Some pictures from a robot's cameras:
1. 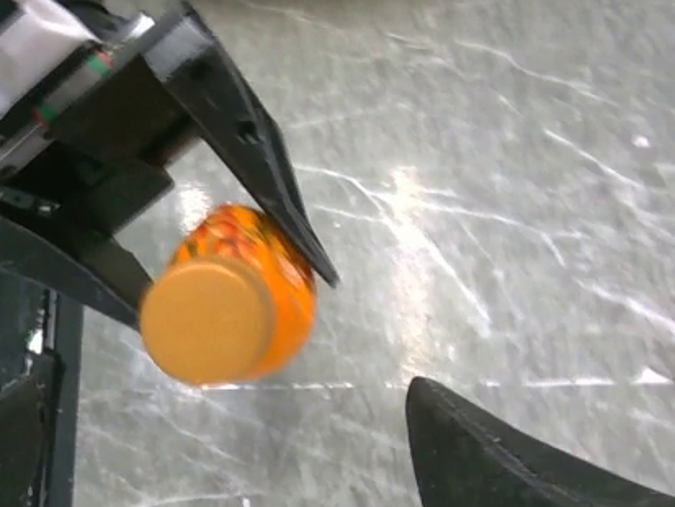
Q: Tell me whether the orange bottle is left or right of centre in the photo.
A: left
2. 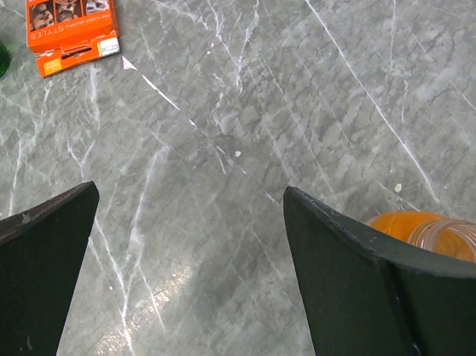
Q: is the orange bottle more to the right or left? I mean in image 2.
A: right
